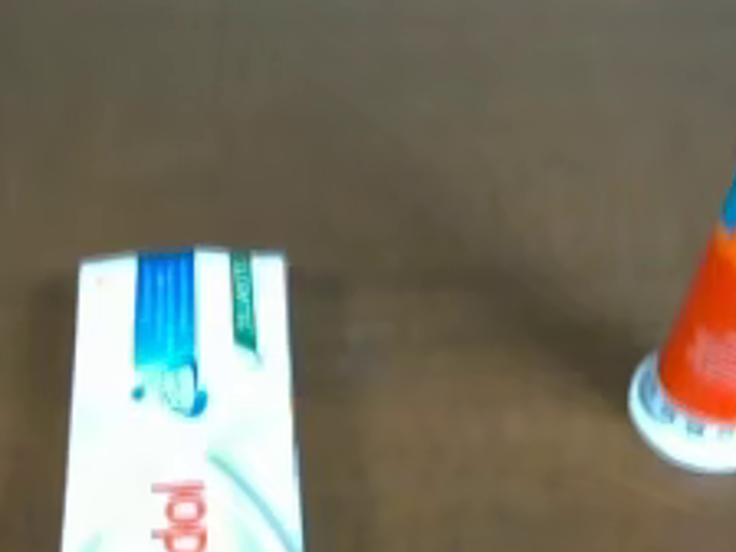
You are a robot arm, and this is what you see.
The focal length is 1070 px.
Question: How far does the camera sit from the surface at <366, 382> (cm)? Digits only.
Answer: 27.5

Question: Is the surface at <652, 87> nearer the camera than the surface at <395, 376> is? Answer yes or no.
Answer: no

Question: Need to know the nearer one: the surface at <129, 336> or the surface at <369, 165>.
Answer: surface at <129, 336>

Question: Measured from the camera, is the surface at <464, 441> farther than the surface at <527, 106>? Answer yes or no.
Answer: no

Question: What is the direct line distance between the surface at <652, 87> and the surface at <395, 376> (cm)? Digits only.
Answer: 15.2

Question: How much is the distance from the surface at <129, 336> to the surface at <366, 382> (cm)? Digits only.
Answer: 6.4

